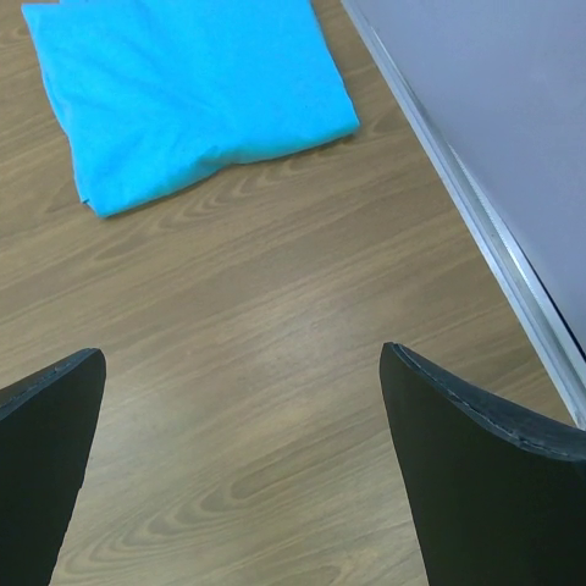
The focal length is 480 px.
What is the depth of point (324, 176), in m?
0.397
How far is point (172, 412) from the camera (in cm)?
36.2
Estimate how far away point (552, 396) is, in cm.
35.0
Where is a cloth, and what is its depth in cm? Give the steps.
Location: (170, 92)
Endpoints: (55, 114), (318, 29)
Size in the image = √((318 − 55)² + (114 − 29)²) = 276 px
Physical size ≈ 23.3 cm
Depth = focal length × physical size / size in the image = 480 × 23.3 / 276 = 40.5 cm
